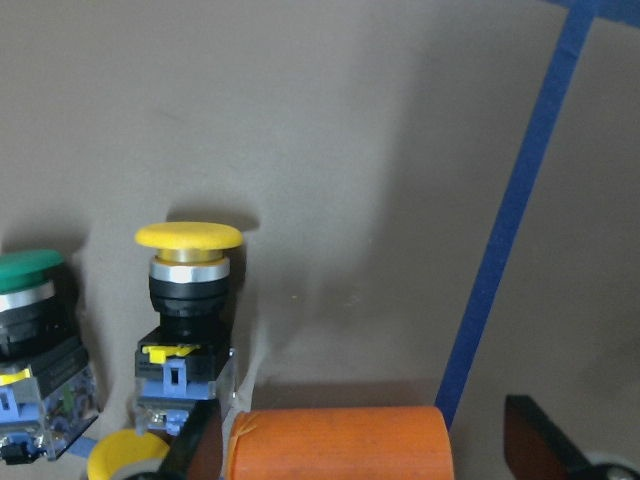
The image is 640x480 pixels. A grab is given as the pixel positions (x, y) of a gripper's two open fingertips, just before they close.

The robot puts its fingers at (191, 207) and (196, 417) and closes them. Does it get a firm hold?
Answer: Yes

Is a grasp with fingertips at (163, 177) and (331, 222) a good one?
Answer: No

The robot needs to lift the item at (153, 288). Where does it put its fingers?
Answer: [[134, 311], [258, 323]]

